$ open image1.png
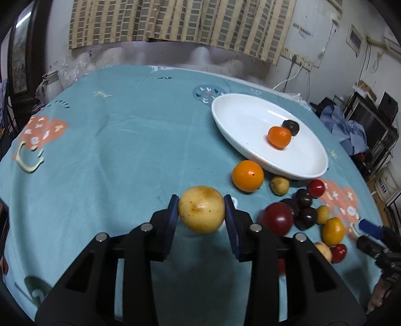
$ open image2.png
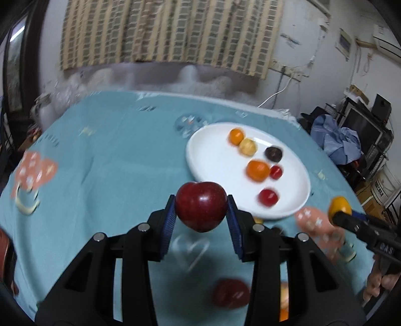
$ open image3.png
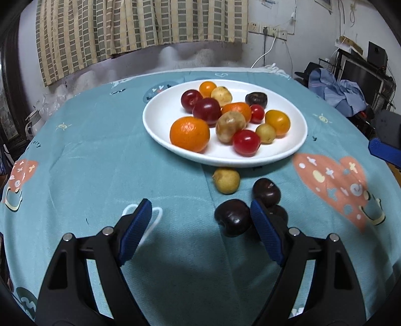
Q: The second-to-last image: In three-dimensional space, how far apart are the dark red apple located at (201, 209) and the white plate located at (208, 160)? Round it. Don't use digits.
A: eight inches
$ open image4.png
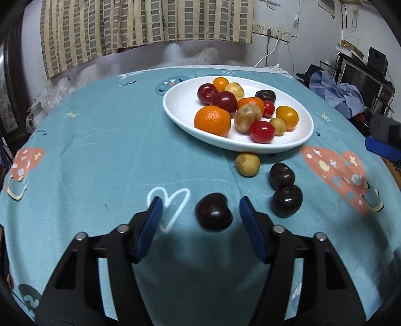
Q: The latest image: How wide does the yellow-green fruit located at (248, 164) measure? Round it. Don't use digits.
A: one inch
